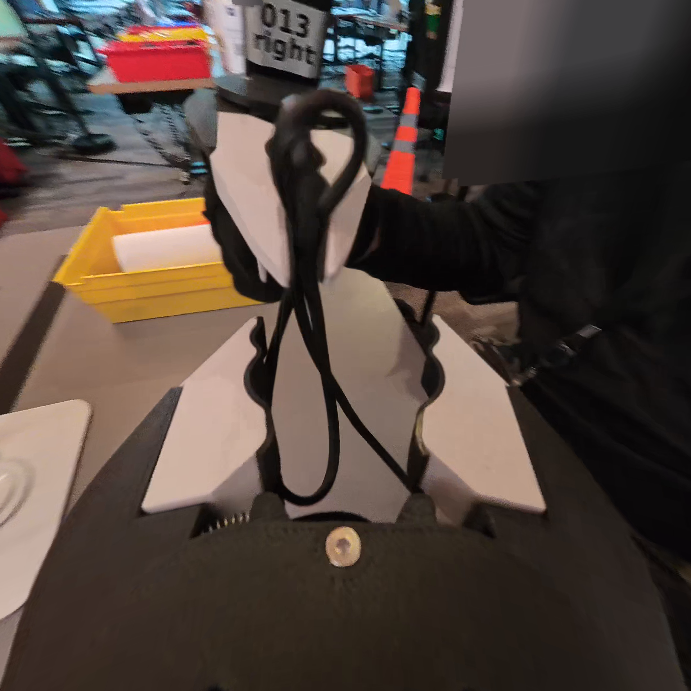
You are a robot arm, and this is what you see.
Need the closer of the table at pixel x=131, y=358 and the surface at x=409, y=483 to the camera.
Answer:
The surface at x=409, y=483.
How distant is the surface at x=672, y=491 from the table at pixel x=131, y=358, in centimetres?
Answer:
About 64 centimetres.
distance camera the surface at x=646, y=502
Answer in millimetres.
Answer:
About 271 millimetres.
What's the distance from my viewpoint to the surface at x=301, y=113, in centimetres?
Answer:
About 7 centimetres.
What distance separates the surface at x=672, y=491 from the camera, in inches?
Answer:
About 10 inches.
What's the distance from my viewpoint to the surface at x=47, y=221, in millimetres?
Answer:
About 2023 millimetres.
